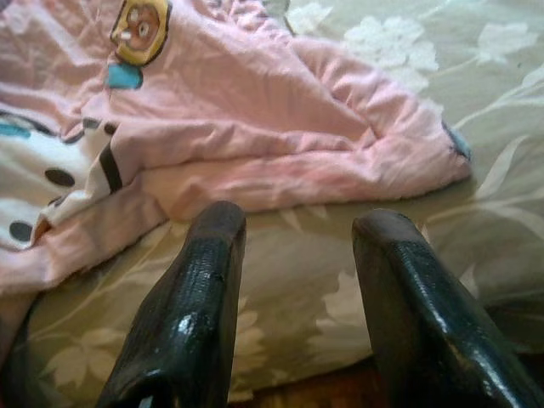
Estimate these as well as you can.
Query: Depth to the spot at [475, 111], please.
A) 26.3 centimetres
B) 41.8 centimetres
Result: A
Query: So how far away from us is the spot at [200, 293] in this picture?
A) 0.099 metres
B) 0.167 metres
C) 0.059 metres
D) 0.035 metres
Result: C
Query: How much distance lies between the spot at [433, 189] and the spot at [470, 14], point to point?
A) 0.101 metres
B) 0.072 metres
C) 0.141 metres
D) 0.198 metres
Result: D
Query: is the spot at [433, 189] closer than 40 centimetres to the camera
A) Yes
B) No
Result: A
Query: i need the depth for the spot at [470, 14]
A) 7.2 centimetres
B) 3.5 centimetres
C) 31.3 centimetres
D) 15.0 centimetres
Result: C
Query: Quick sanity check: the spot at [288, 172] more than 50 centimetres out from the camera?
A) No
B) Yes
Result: A
